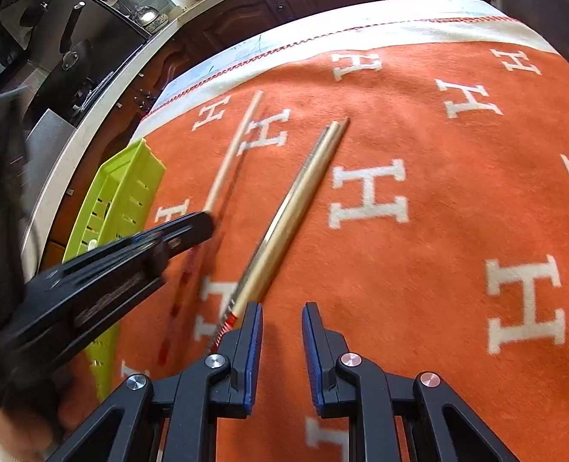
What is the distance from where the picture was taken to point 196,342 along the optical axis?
0.153m

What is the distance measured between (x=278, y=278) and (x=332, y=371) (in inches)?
3.05

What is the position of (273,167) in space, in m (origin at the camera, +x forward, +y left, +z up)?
(0.189, 0.008, 0.047)

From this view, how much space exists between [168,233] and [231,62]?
0.342m

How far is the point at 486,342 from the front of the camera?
0.278 feet

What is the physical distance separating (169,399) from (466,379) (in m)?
0.121

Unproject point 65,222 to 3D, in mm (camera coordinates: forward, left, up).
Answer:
(332, 375, 22)

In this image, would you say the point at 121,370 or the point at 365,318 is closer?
the point at 365,318

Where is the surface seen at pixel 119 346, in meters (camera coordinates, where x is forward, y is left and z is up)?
(0.186, 0.150, -0.103)

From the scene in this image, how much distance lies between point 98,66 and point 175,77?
0.302 meters

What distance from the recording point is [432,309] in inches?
4.11

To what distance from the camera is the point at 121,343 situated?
18.7cm

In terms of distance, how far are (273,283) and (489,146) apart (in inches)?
6.39

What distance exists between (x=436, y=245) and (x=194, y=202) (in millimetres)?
185

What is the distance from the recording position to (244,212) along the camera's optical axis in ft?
0.597

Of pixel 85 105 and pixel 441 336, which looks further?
pixel 85 105

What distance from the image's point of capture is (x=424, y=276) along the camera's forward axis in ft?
0.371

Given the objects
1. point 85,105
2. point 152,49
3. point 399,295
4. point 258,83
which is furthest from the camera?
point 152,49

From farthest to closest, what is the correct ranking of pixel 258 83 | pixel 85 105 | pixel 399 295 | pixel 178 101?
pixel 85 105
pixel 178 101
pixel 258 83
pixel 399 295

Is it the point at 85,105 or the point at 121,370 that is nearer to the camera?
the point at 121,370

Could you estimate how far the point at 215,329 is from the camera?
0.150 meters

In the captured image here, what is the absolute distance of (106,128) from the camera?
0.419 meters

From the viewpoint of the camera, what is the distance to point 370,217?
139 mm
